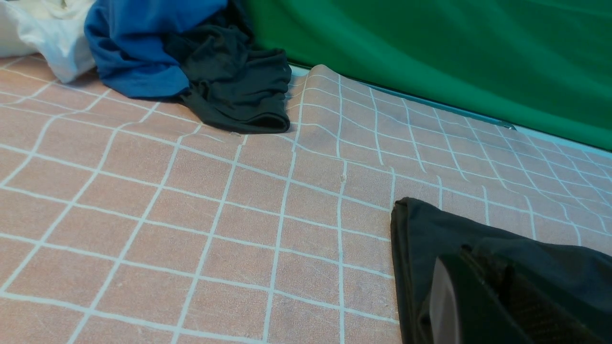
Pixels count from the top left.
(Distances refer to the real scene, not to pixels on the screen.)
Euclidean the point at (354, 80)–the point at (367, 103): 6.6 cm
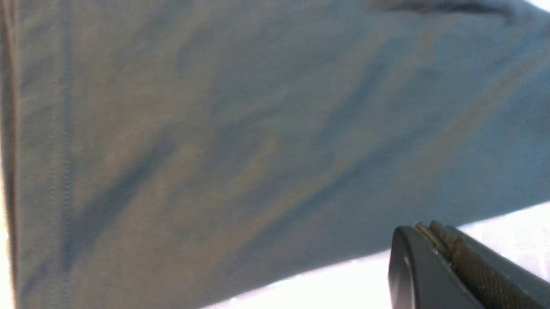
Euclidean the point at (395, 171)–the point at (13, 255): 25.1 cm
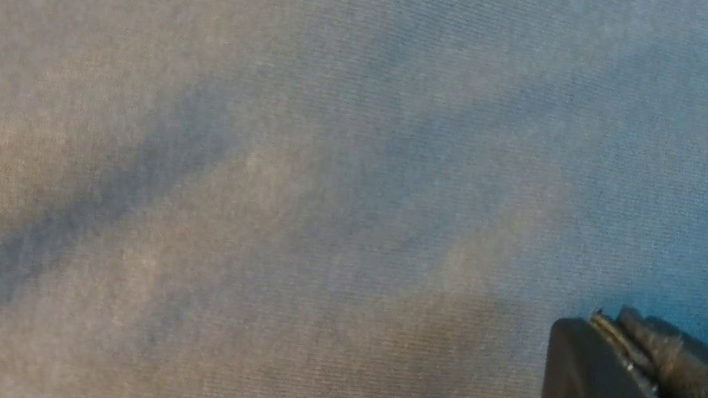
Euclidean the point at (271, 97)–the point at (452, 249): 4.3 cm
